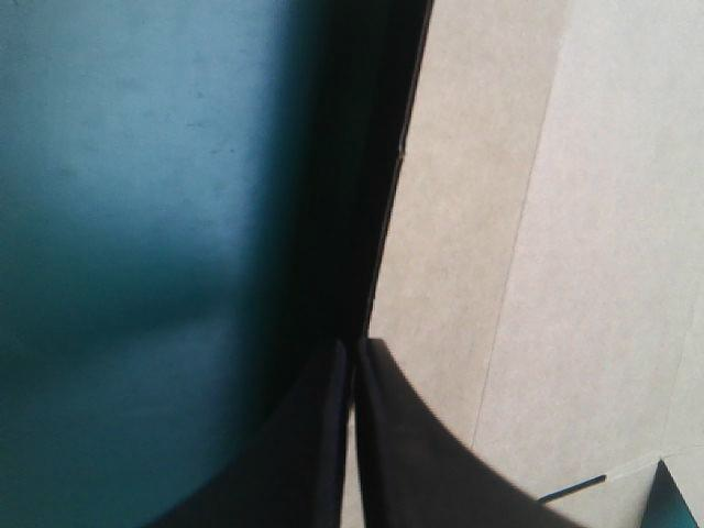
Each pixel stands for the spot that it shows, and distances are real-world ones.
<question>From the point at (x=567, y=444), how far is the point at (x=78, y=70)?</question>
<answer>around 10.3 inches</answer>
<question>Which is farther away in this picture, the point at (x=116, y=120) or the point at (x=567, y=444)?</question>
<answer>the point at (x=567, y=444)</answer>
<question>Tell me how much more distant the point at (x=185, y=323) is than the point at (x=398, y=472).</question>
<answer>around 3.0 inches</answer>
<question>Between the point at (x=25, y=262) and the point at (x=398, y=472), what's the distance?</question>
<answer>around 3.8 inches</answer>
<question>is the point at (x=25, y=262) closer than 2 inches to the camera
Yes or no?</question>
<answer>no</answer>
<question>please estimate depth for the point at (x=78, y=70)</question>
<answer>around 4.7 inches</answer>
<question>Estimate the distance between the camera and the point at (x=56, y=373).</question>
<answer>around 5.1 inches</answer>
